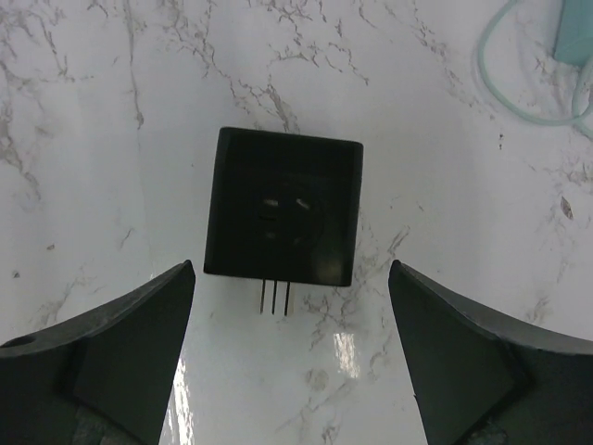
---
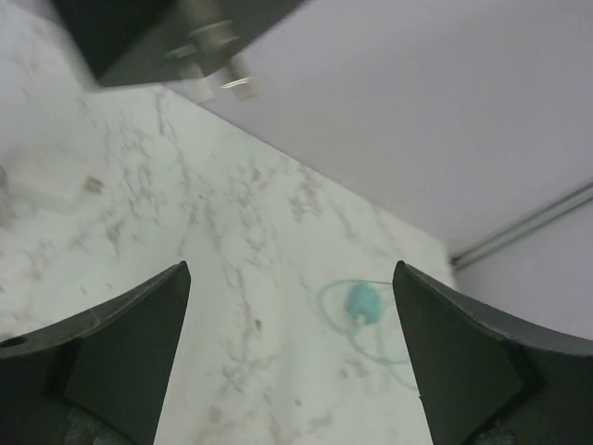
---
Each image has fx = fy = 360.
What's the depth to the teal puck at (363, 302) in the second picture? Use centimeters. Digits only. 50.5
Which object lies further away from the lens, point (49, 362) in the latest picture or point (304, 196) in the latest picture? point (304, 196) in the latest picture
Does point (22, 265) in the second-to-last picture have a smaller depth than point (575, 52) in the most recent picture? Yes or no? yes
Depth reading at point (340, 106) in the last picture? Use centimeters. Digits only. 56.2
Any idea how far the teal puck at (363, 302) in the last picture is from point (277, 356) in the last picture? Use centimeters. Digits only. 15.5
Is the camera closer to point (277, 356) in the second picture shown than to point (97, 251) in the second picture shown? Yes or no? no
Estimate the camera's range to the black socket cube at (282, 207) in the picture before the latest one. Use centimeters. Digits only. 14.1
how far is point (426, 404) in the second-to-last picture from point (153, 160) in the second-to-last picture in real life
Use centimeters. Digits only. 17.1
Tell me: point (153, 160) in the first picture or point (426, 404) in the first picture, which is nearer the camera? point (426, 404) in the first picture
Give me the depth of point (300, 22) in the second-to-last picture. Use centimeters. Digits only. 20.3
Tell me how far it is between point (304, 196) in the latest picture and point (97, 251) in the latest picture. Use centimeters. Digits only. 32.7
